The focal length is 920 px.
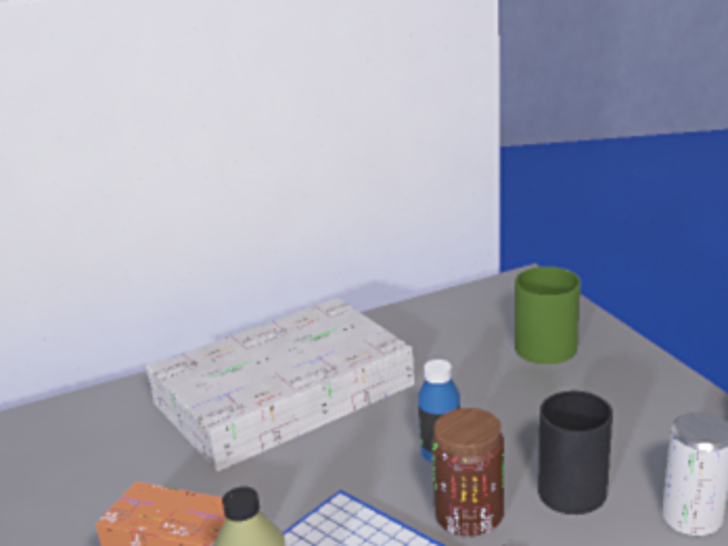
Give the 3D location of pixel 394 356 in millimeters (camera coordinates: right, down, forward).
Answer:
(41, 110, 1213)

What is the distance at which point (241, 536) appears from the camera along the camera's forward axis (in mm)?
793

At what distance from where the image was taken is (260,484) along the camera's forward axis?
42.94 inches

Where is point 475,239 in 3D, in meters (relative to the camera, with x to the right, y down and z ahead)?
(0.203, -0.060, 1.661)

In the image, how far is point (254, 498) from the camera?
79.3cm

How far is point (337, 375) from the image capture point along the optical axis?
1.177 meters

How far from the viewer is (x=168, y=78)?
1339mm

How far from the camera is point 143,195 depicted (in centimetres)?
138.8

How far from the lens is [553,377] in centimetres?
123.8

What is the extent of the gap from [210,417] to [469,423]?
13.05 inches

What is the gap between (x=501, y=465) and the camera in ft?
3.116

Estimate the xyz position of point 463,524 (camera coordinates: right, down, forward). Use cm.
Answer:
(10.5, 26.6, 96.3)

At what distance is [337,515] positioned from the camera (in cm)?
100.3

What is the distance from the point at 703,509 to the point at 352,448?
428mm
